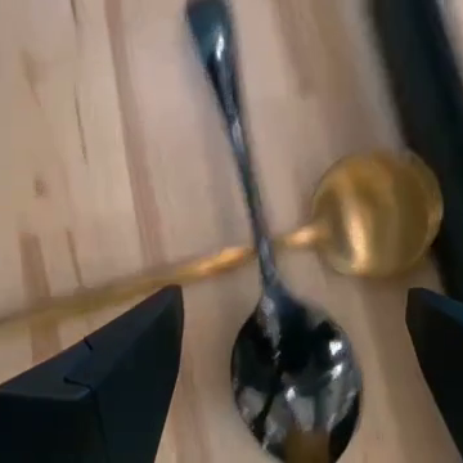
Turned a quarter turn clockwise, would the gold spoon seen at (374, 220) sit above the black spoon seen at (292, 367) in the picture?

no

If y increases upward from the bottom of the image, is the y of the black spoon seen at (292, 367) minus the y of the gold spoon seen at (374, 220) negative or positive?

negative

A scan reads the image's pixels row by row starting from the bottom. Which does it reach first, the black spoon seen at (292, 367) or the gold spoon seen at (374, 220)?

the black spoon

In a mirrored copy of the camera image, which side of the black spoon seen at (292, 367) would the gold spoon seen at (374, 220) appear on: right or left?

left

